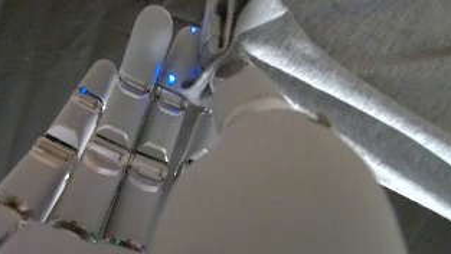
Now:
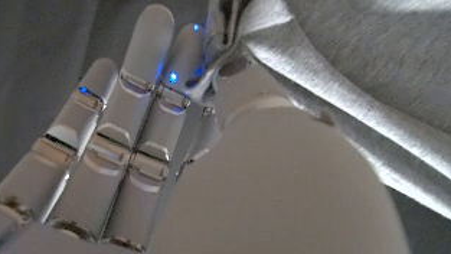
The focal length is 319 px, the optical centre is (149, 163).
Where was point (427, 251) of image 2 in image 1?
out of view
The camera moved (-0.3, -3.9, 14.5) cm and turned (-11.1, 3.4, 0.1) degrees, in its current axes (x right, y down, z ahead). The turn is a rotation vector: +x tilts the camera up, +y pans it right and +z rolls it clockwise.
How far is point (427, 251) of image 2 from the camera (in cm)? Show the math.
Match in image 1: out of view, so can't triangulate
Depth by eye ≈ 78.7 cm
